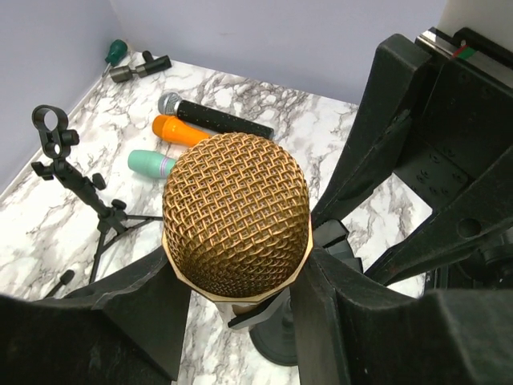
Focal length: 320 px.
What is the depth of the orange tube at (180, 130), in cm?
57.9
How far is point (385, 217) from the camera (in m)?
0.524
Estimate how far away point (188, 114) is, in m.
0.584
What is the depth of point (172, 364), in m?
0.098
